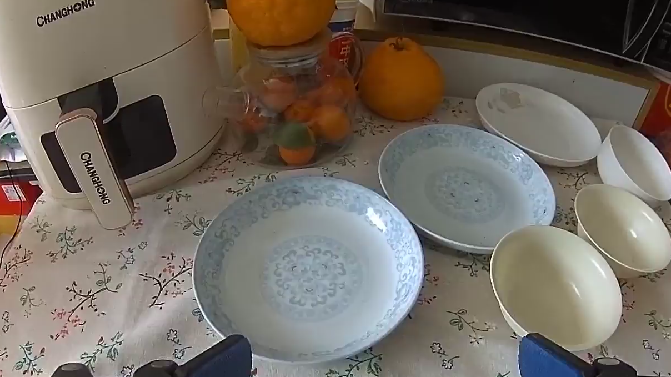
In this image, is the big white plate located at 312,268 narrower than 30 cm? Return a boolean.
True
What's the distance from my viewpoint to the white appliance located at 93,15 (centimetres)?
22.2 cm
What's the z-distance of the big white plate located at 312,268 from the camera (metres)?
0.329 m
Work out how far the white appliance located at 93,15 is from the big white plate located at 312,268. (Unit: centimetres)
27.7 cm
